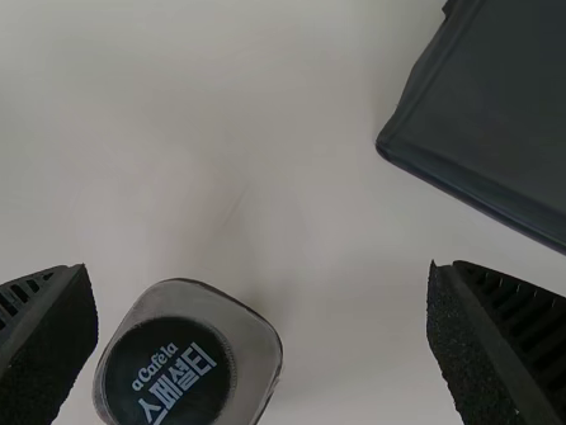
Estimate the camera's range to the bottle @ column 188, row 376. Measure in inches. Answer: ~5.6 in.
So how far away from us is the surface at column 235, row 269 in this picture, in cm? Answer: ~31.8 cm.
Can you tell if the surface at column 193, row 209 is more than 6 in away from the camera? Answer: Yes.
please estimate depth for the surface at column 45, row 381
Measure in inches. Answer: ~3.6 in.
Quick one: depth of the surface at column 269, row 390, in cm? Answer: ~19.0 cm.
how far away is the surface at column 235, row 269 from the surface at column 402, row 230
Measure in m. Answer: ~0.114 m.
